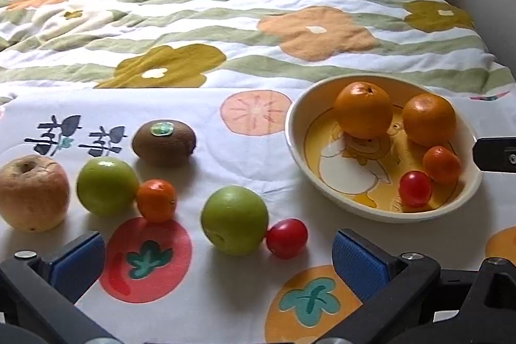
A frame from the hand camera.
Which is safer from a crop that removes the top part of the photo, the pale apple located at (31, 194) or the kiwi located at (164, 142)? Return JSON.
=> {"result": "the pale apple"}
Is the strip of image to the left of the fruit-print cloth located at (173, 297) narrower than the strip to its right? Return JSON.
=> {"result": "yes"}
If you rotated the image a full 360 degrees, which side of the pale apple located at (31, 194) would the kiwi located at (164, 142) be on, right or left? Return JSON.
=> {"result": "right"}
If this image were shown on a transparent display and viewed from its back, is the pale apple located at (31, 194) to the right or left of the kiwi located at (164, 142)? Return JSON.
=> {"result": "right"}
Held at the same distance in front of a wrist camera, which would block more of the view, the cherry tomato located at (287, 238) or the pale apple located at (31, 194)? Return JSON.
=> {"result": "the pale apple"}
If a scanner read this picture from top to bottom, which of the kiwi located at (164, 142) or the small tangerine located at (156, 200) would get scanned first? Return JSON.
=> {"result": "the kiwi"}
